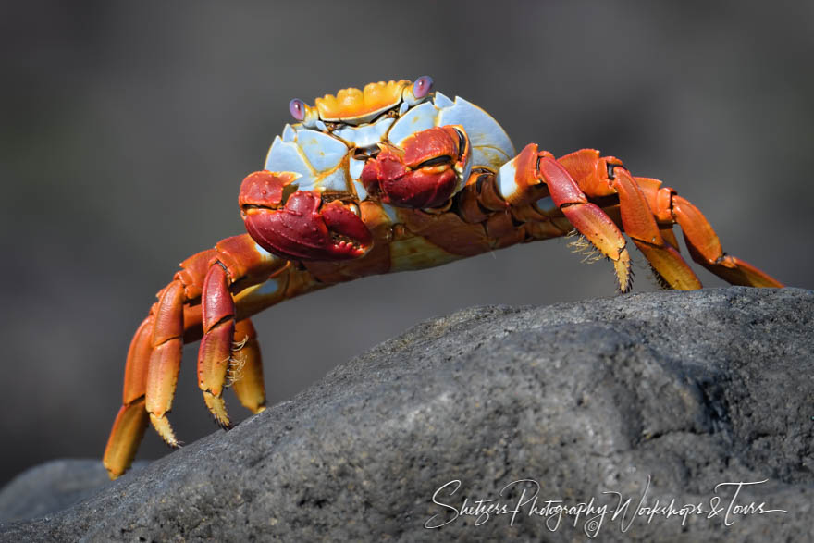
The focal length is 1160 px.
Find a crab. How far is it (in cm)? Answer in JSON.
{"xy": [390, 224], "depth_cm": 35.7}
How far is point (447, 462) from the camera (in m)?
0.251
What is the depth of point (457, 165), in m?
0.324
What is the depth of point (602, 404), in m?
0.246
